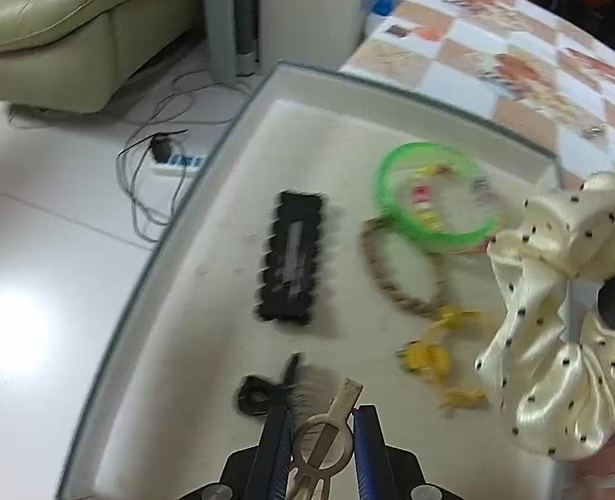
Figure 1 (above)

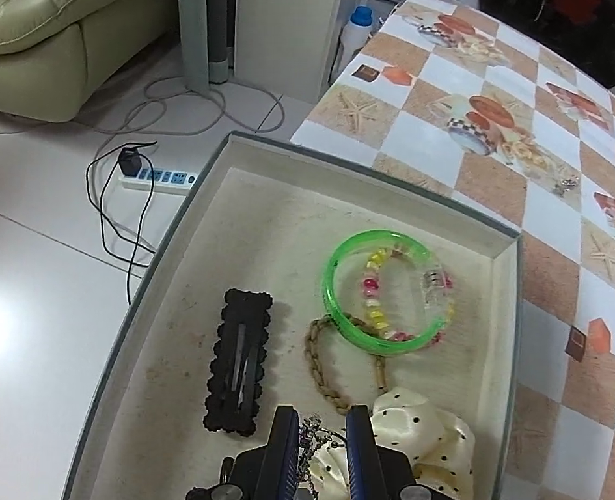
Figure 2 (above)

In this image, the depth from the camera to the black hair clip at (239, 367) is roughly 20.4 centimeters.
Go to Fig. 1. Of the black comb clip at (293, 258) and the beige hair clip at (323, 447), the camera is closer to the beige hair clip.
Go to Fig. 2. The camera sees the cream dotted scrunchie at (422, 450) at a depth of 14.8 centimeters.
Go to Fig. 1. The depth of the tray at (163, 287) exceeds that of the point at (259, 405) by 3.5 centimeters.
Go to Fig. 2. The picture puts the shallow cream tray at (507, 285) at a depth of 24.4 centimeters.
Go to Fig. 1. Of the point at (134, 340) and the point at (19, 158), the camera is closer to the point at (134, 340).
